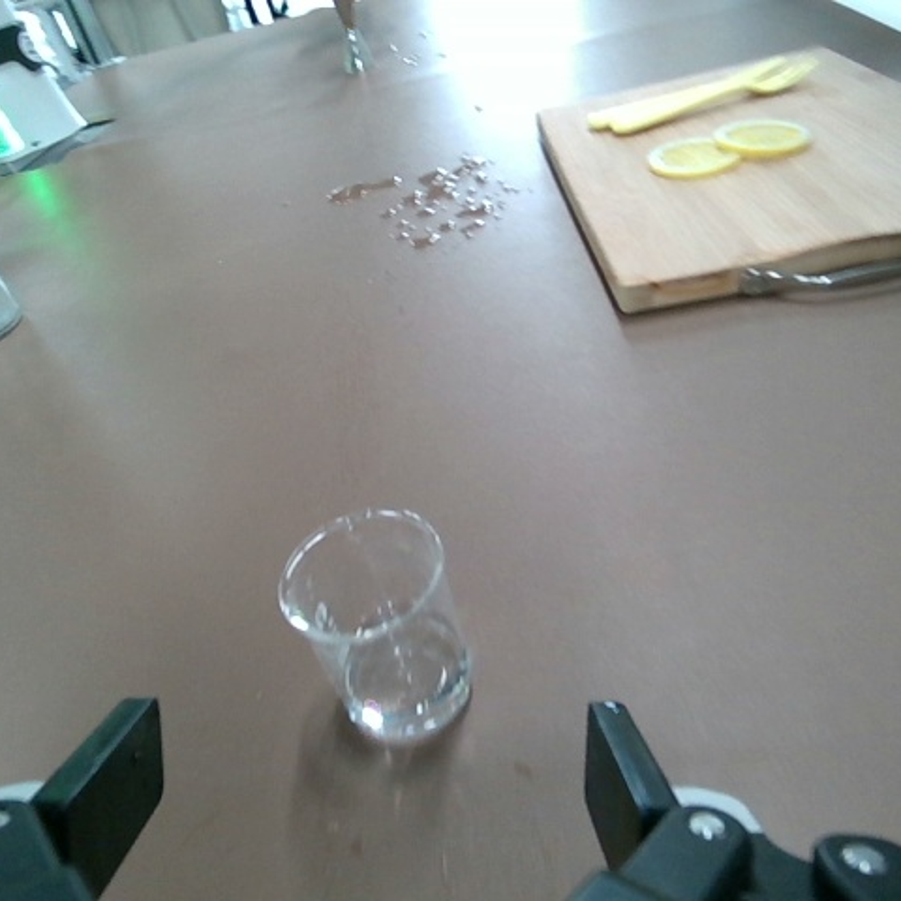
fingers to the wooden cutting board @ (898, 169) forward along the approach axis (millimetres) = 262
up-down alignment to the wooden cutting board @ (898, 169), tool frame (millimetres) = 190 up
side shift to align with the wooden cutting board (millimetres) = 277 right
